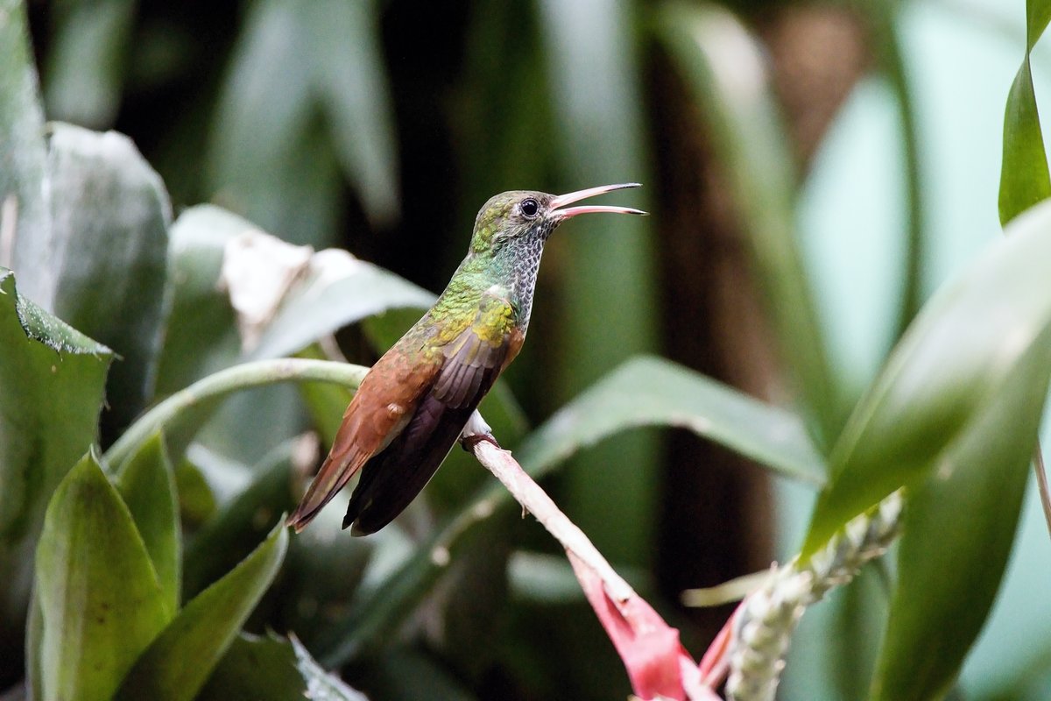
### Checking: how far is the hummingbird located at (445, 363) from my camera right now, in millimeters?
283 millimeters

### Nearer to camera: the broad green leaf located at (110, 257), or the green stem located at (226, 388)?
The green stem

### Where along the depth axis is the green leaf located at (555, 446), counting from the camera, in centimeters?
38.5 centimeters

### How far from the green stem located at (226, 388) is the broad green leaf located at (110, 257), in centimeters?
8.6 centimeters

